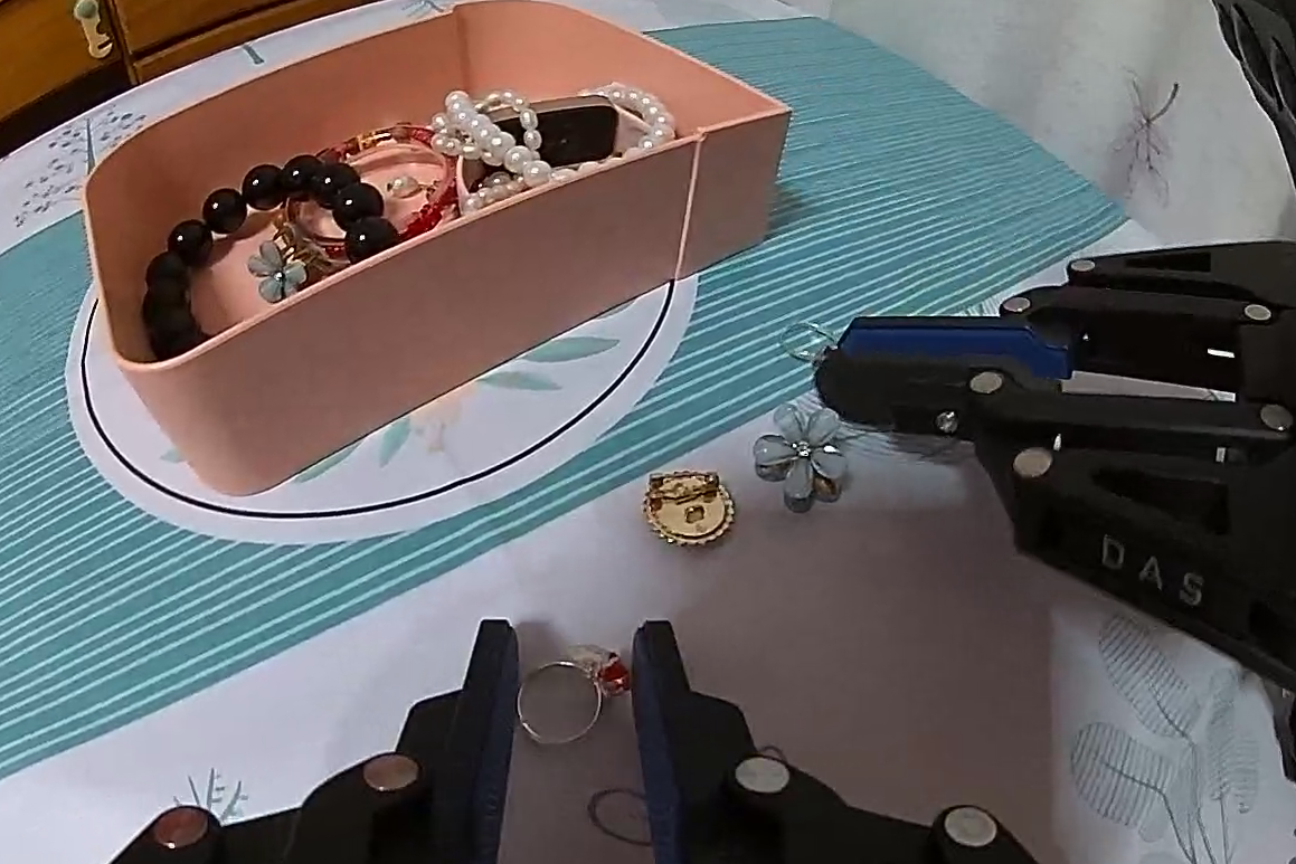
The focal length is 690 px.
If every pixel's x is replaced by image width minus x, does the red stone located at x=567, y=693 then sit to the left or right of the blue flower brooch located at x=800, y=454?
Right
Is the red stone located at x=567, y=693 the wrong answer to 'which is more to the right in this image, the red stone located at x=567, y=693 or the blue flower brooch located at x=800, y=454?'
Yes
